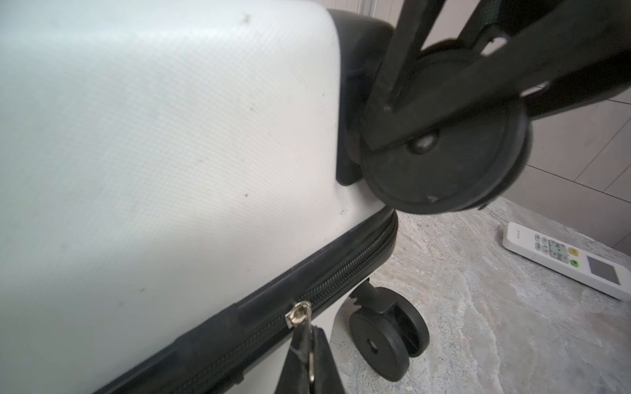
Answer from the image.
Q: Which is further off, the caster wheel at (444, 160) or the spot at pixel (427, 251)?
A: The spot at pixel (427, 251)
Q: camera to the spot at pixel (306, 109) distance pls
Use centimetres.
A: 7.5 cm
Q: Is it more than 3 cm from the camera to the spot at pixel (155, 15)? Write 1 for yes and 0 for no.
A: 1
Q: How far does the spot at pixel (485, 108) lie from the point of view of this shot? Use centimetres.
A: 7.0 cm
Q: Tell me if the spot at pixel (357, 140) is beyond 6 cm from the camera. Write 1 for yes and 0 for no.
A: 1
Q: Find the depth of the spot at pixel (46, 325). Use centimetres.
A: 5.7 cm
Q: Guess how far the spot at pixel (209, 250) is from the lens. Use centimetres.
A: 7.4 cm
